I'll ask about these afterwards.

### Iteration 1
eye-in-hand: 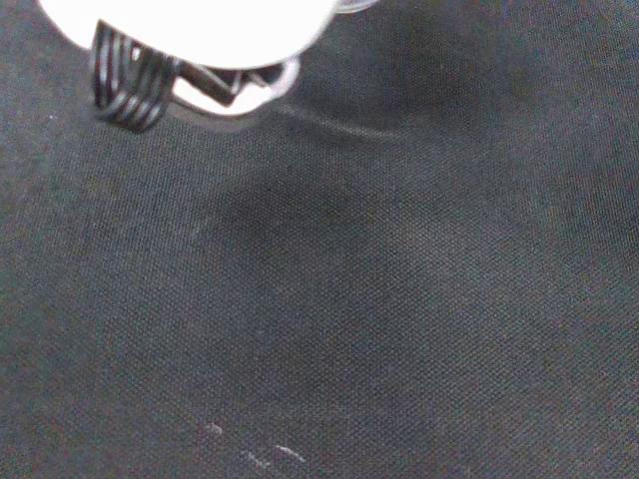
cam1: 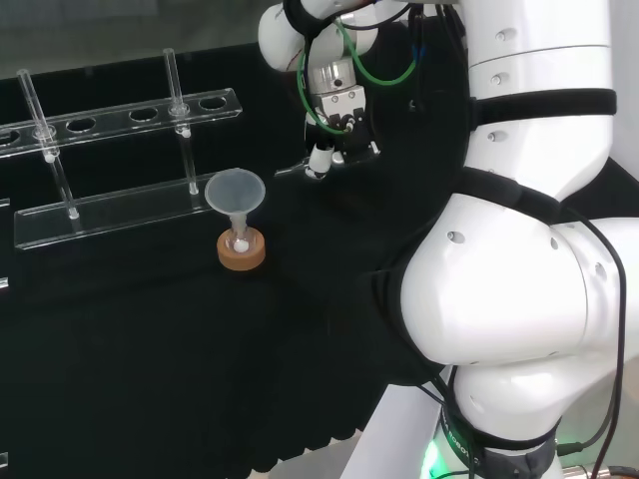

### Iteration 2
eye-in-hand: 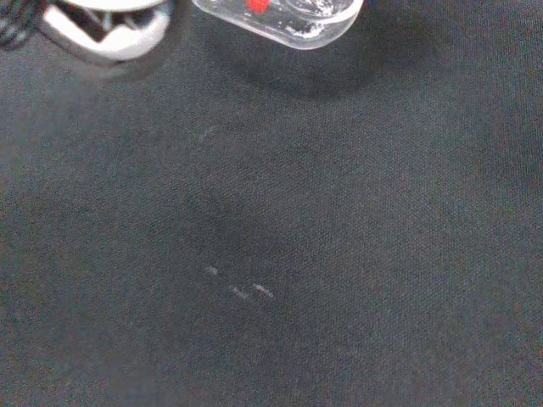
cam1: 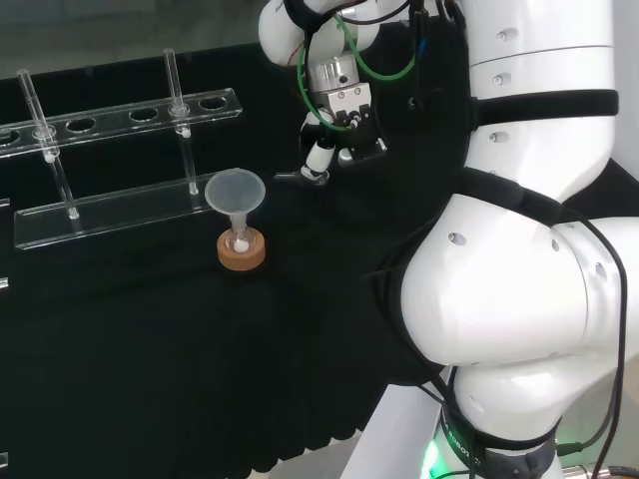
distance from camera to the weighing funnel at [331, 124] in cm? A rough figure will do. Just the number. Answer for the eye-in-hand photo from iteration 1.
15
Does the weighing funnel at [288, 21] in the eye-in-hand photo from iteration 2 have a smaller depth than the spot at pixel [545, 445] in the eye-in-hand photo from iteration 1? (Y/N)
N.
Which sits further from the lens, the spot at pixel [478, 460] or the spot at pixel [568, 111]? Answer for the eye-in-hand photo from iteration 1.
spot at pixel [568, 111]
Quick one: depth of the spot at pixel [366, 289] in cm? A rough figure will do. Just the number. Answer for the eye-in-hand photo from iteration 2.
14
